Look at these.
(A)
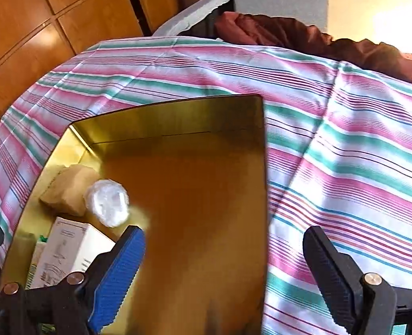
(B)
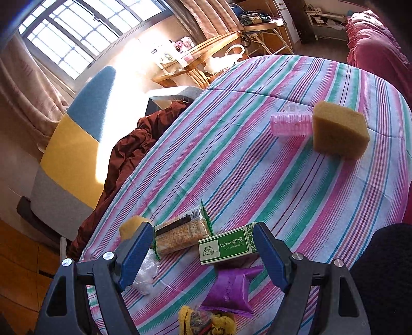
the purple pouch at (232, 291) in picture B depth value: 12.2 cm.
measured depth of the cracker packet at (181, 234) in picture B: 20.7 cm.
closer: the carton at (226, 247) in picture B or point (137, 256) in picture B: Point (137, 256) in picture B.
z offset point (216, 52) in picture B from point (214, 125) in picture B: 33.9 cm.
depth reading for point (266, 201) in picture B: 18.7 cm.
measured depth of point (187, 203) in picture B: 25.7 cm.
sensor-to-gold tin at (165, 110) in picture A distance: 28.2 cm.
